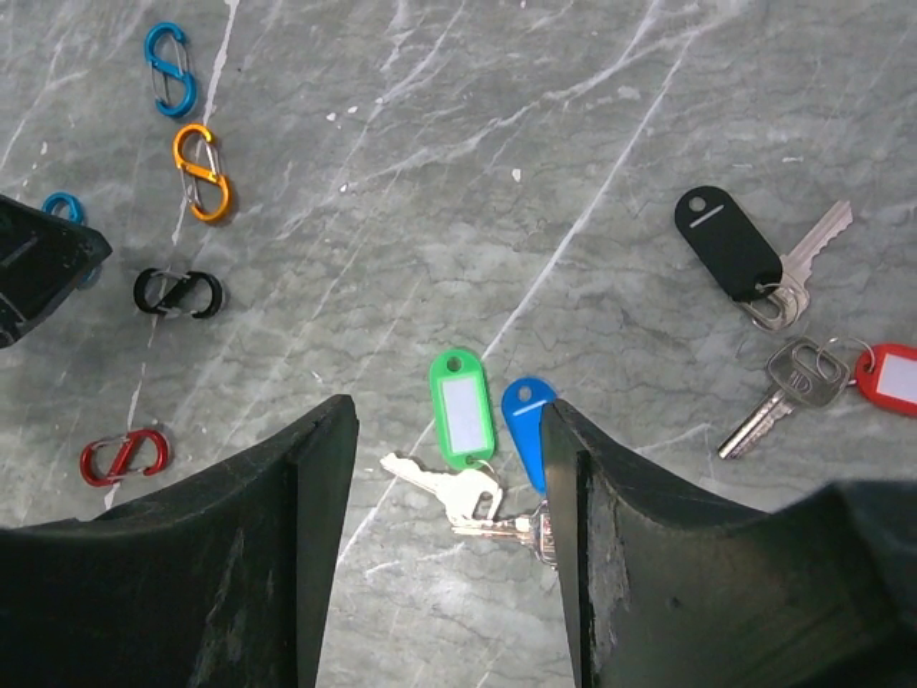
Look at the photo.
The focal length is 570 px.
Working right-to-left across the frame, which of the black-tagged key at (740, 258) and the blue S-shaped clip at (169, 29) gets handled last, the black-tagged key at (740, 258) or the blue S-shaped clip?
the blue S-shaped clip
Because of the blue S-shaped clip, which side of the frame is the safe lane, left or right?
right
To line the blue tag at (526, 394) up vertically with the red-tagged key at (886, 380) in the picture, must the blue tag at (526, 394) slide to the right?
yes
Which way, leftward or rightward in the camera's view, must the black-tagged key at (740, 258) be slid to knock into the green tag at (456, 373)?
leftward
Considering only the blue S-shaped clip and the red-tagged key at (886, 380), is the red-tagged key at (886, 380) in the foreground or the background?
the foreground
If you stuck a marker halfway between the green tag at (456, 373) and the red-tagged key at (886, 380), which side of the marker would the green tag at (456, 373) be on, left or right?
left
